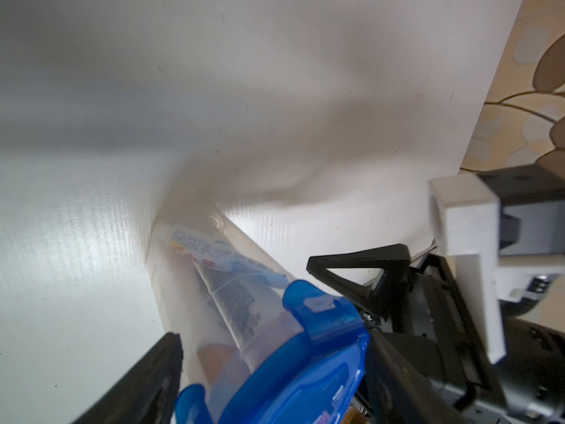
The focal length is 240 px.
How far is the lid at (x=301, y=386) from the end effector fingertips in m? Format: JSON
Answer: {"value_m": 0.03}
